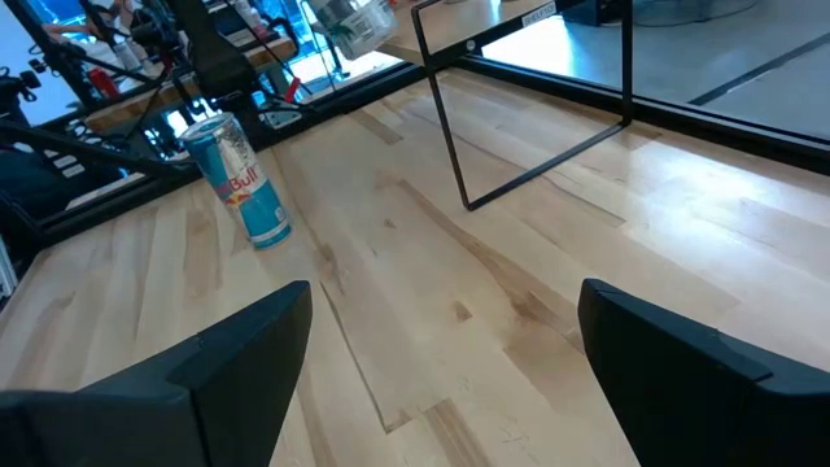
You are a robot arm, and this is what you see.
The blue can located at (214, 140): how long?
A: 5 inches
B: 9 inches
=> A: 5 inches
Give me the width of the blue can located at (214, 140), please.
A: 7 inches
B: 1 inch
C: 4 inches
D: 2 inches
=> D: 2 inches
